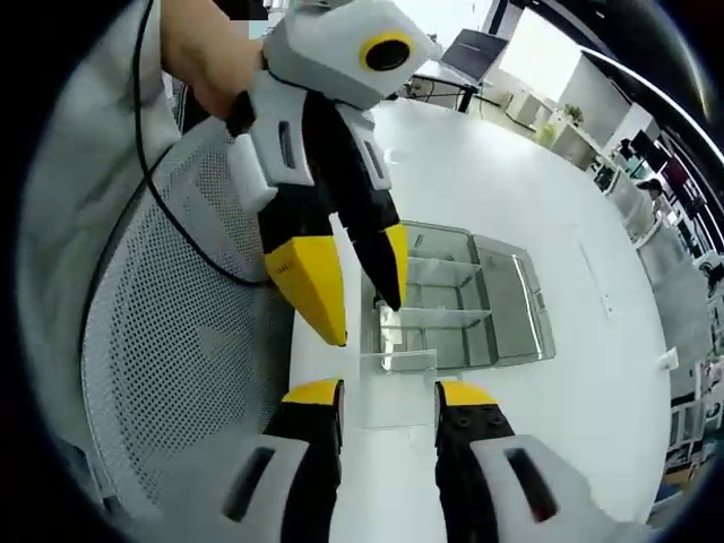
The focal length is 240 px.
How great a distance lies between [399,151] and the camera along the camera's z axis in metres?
0.422

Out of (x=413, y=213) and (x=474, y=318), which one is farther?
(x=413, y=213)

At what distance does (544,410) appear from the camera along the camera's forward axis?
0.218m

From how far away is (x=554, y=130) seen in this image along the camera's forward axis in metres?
2.327

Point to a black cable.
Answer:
(163, 205)

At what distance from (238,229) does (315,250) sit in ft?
0.612

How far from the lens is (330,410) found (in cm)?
7.8

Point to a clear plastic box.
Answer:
[470,306]

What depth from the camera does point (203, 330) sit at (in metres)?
0.156

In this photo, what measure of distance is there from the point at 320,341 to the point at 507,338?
0.198 metres

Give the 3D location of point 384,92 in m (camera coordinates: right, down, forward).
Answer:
(0.002, -0.102, 0.105)

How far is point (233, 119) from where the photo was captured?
3.08 inches

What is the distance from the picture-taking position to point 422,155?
1.404 feet

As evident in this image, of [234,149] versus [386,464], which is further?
[386,464]

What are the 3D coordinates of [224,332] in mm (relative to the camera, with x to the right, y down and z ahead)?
(-140, 51, 179)

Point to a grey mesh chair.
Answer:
[170, 341]

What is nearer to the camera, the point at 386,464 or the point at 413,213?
the point at 386,464

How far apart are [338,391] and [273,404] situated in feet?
0.526

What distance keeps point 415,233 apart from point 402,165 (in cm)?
18.9

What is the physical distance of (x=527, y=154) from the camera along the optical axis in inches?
23.78
